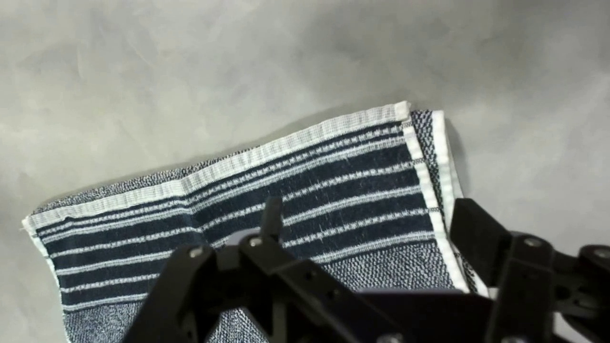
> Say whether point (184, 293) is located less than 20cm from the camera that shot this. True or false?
True.
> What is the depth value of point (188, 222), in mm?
It's 331mm away.
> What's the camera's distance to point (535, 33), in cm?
Approximately 24.3cm.
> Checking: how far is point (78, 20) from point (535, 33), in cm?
Somewhere around 38.6cm.
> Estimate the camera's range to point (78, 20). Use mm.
330mm from the camera.
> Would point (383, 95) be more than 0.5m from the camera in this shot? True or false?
False.
